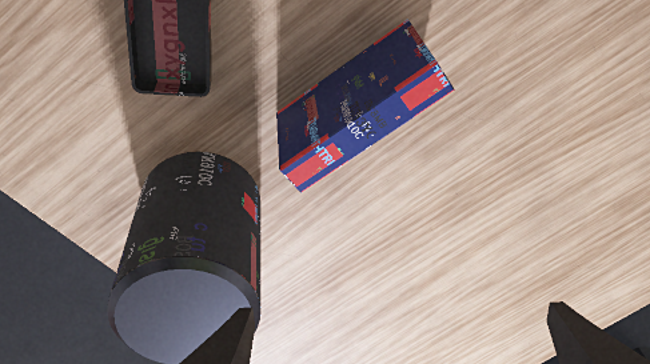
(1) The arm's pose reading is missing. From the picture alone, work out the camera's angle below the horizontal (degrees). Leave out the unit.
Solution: 58
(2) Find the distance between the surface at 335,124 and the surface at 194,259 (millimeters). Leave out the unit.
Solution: 95
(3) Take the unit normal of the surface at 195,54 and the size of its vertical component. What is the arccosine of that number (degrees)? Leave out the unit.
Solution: 0
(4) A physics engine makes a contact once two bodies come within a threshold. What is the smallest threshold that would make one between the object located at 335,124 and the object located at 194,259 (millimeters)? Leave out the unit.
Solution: 38
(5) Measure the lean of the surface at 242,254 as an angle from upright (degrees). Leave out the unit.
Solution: 0
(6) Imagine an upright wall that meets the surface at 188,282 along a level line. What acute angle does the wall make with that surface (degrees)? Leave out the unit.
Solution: 90
